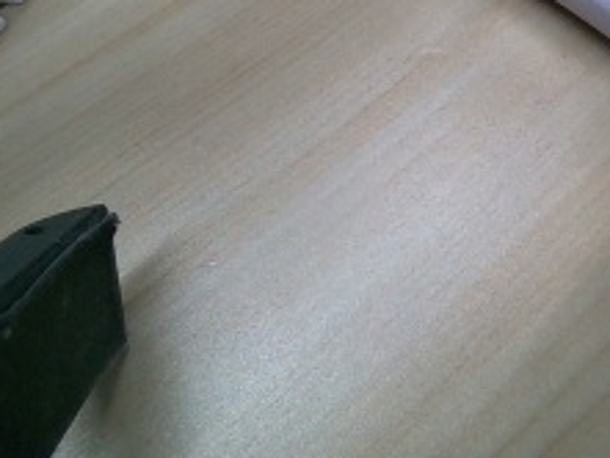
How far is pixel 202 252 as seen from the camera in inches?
4.17

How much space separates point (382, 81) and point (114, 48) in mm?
56

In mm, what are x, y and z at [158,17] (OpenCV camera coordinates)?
(-31, -45, 128)

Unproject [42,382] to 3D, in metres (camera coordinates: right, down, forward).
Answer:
(-0.029, 0.017, 0.070)

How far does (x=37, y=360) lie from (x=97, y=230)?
0.019 meters

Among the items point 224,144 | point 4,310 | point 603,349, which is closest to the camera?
point 4,310

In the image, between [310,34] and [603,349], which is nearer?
[603,349]

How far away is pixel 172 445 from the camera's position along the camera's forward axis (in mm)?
94

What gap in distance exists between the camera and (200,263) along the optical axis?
0.346ft

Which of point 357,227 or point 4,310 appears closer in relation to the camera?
point 4,310

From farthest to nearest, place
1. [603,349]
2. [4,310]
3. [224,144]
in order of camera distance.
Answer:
[224,144]
[603,349]
[4,310]

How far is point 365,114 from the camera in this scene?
0.115m

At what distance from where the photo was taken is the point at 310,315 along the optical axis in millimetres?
100

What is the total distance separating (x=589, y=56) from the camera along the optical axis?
4.59 inches

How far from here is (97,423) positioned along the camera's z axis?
0.315ft

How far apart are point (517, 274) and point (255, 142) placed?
0.053 meters

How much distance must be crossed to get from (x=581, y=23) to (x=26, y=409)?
0.119 metres

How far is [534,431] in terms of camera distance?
0.090m

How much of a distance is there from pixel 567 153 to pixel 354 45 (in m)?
0.048

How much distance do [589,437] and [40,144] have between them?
4.25 inches

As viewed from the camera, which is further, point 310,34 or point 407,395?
point 310,34

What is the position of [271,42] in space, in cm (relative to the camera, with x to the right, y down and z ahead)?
(-0.7, -3.9, 12.4)

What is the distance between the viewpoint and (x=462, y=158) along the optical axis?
109mm
